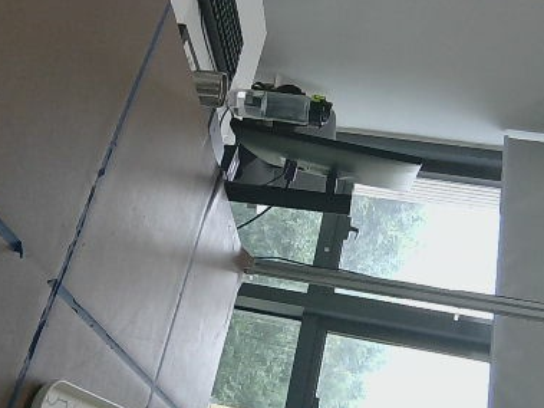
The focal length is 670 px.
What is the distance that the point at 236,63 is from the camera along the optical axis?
1509mm

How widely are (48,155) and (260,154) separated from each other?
696 millimetres

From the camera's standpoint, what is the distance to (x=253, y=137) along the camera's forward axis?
3.737 ft

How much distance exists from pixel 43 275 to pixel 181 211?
40.3cm

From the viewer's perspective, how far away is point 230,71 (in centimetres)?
147.0

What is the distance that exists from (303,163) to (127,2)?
0.574 metres

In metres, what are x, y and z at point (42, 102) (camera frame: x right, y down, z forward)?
(-0.202, -0.089, 0.584)

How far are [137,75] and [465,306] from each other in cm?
93.1

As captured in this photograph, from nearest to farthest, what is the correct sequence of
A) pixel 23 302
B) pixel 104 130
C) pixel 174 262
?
pixel 23 302
pixel 104 130
pixel 174 262

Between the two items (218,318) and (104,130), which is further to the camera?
(218,318)

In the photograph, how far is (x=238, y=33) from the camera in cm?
150.3

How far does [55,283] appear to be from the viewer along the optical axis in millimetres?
653

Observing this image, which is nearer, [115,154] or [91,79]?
[91,79]

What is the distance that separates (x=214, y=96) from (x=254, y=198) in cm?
32.3

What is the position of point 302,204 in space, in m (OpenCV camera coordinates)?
(0.059, 0.002, 1.323)

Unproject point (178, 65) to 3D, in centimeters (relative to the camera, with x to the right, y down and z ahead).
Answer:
(-12.8, -18.9, 91.4)

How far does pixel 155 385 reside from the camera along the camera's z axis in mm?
1017

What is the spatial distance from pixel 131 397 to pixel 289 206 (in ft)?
1.778

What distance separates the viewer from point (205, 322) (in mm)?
1266

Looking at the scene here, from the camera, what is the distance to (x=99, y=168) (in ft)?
2.356

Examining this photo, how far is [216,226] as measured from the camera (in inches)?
48.74

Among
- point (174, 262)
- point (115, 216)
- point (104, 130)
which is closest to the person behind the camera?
point (104, 130)

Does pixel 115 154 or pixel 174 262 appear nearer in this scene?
pixel 115 154
